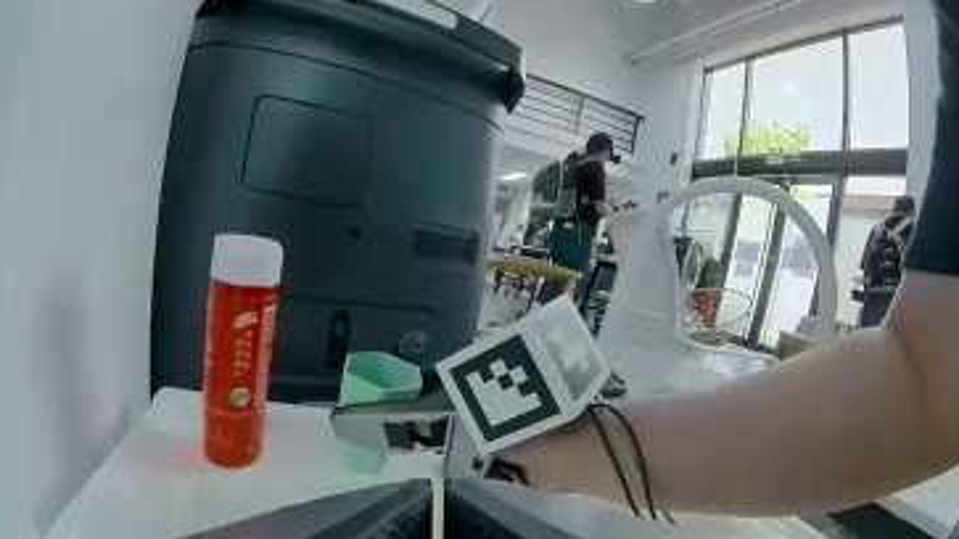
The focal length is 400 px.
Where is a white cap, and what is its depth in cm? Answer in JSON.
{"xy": [249, 262], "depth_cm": 30.5}
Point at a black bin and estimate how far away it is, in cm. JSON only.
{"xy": [328, 207], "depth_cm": 51.1}
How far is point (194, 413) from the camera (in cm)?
37.7
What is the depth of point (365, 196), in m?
0.53
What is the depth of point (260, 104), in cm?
45.2
